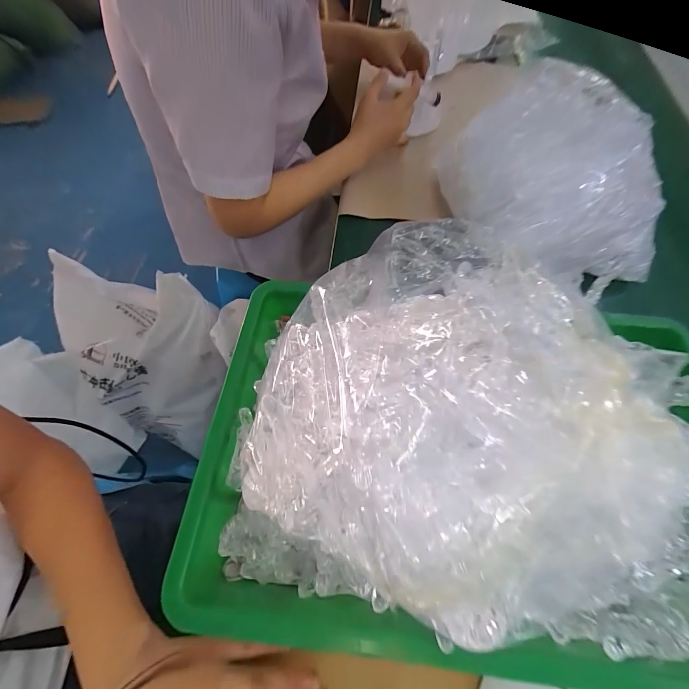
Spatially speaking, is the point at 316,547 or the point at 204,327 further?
the point at 204,327

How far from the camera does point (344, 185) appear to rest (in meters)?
0.56

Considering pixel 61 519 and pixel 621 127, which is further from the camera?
pixel 621 127

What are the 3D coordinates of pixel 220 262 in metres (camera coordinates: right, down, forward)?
(-0.254, -0.169, 0.655)

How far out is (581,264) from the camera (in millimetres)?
409

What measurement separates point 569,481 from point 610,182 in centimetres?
33.3

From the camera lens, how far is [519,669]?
7.58 inches

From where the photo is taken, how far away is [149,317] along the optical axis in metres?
0.73

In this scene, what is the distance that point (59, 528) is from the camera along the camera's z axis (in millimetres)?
287

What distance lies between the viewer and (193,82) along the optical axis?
0.37m

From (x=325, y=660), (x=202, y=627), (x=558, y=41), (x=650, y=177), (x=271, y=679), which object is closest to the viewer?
(x=202, y=627)

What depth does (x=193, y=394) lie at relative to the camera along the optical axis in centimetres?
79.5

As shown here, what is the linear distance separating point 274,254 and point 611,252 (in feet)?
1.73

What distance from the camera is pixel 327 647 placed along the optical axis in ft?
0.64

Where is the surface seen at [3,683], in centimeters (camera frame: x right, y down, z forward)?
(-27.9, 27.8, 26.2)

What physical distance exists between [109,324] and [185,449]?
17.20 inches

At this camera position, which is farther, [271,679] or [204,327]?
[204,327]

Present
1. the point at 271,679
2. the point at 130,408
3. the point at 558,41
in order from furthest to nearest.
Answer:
1. the point at 130,408
2. the point at 558,41
3. the point at 271,679

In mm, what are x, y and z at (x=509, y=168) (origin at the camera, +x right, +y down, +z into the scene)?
(204, -217, 394)

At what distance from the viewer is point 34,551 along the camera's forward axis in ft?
0.90

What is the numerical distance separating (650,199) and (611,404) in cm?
35.0

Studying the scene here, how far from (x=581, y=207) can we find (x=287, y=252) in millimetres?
466

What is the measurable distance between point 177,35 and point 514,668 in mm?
579
